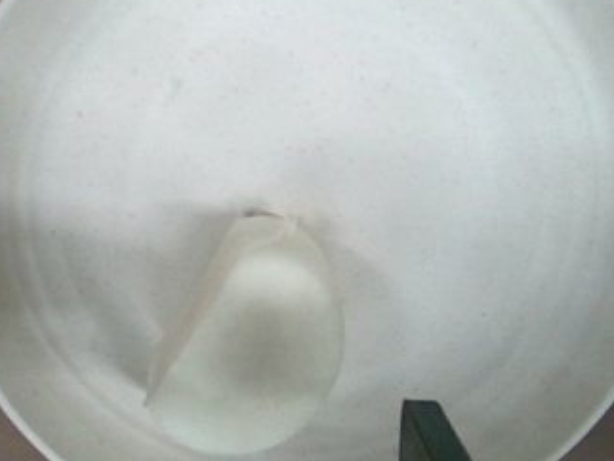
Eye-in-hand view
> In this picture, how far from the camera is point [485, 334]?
23.6 cm.
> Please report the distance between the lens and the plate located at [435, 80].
21.0 cm.
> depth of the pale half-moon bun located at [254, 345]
21.4 cm.
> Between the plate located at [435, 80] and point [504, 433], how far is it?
10.9 cm.
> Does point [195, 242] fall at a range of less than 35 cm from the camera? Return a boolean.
True
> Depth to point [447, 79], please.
21.0 cm.
